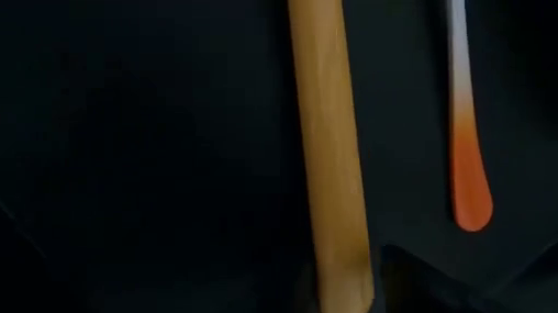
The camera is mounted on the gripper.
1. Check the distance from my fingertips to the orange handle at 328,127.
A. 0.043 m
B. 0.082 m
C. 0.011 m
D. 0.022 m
A. 0.043 m
